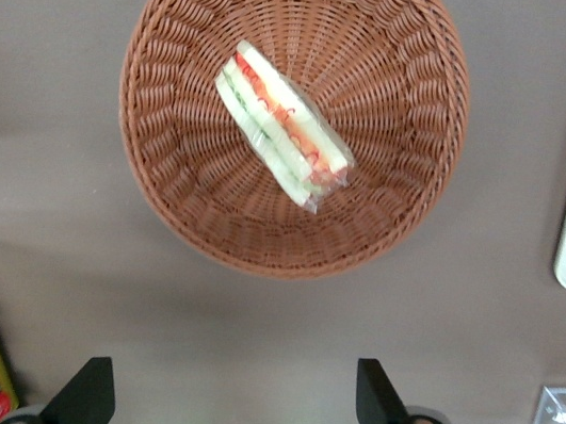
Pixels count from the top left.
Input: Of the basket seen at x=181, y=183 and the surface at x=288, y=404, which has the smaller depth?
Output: the basket seen at x=181, y=183
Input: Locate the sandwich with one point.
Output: x=281, y=128
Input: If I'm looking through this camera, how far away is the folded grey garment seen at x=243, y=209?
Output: no folded grey garment in this image
